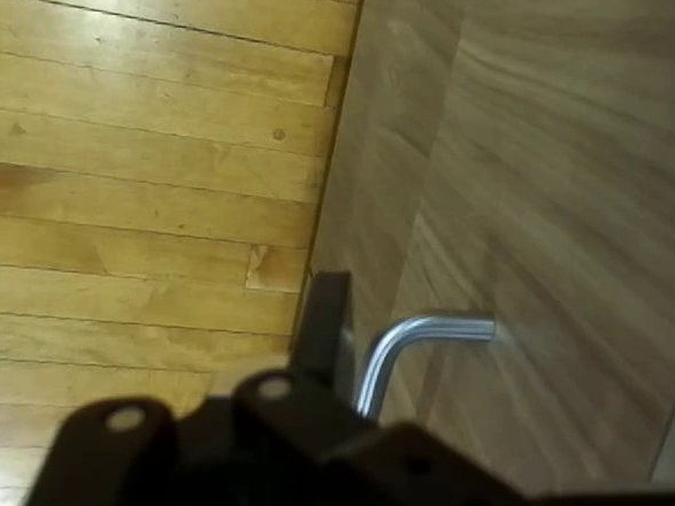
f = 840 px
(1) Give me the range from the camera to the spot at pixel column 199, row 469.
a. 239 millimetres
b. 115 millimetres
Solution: b
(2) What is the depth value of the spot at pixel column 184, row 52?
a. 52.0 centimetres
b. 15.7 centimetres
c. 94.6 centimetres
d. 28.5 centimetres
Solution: c
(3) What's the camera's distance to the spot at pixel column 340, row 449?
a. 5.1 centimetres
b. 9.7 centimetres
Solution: b
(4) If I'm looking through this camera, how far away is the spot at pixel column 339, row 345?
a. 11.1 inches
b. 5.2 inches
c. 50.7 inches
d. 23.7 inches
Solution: b
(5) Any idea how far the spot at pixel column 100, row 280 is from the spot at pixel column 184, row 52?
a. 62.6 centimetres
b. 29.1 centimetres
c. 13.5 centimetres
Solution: b
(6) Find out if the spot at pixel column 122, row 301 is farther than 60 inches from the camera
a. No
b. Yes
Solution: a
